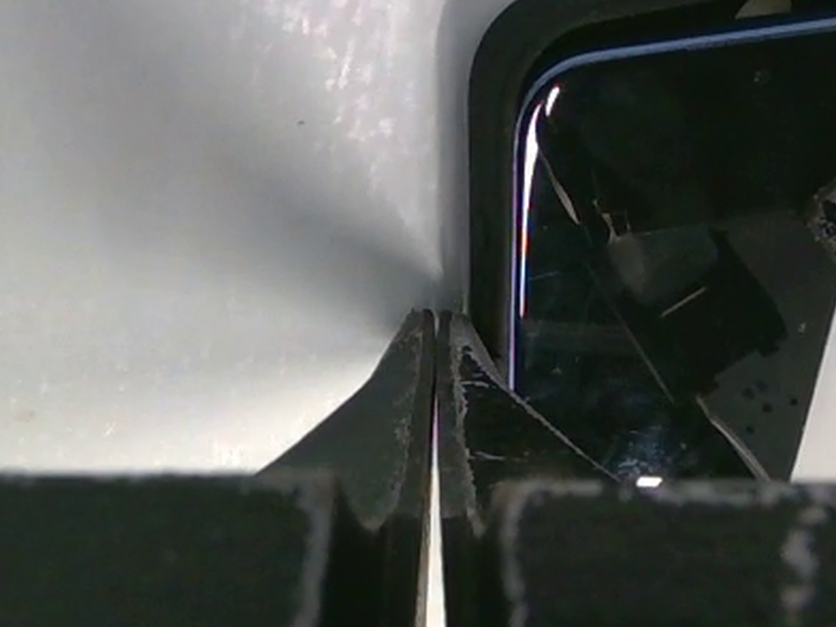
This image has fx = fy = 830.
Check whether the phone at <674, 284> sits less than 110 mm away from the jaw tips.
yes

